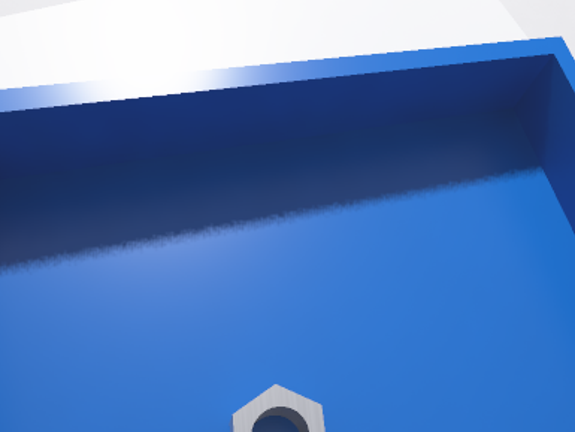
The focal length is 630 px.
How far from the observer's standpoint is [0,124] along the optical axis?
0.191 meters

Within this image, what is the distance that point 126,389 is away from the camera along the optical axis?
18.8 centimetres

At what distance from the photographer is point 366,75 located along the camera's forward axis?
0.709 feet

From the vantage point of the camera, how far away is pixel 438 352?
8.17 inches

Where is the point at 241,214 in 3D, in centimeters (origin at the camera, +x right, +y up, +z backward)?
(-1.6, 0.0, -22.1)

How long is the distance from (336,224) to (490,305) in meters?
0.063

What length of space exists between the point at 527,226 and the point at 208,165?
12.4 centimetres

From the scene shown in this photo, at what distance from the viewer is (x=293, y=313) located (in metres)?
0.207

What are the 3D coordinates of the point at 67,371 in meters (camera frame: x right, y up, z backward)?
(-0.063, -0.045, -0.188)

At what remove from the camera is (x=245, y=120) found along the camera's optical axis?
0.221 metres

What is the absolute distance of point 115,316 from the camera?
19.8 centimetres

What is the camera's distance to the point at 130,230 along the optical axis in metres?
0.212
